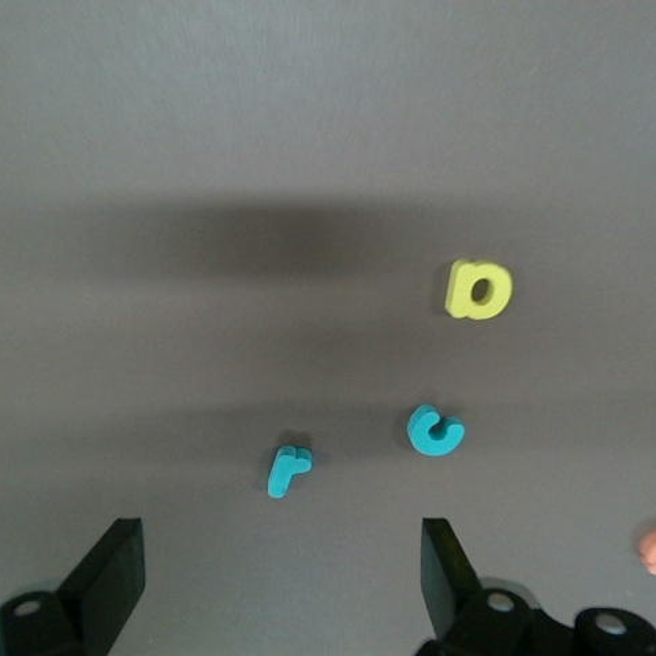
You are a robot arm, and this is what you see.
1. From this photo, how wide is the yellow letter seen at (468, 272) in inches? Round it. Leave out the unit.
1
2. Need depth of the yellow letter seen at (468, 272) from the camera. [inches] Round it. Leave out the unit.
9
